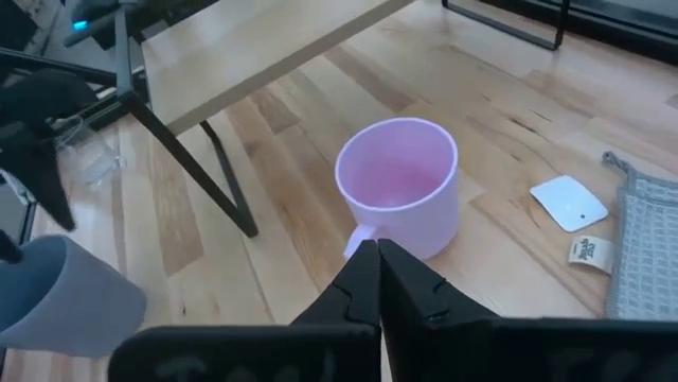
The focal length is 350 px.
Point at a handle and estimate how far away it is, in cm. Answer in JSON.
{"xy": [366, 231], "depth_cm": 22.9}
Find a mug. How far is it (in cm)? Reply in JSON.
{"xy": [396, 162], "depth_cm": 28.9}
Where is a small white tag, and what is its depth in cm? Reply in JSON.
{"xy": [591, 249], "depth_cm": 24.7}
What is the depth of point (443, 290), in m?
0.07
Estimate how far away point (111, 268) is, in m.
0.32
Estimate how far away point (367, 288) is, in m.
0.07
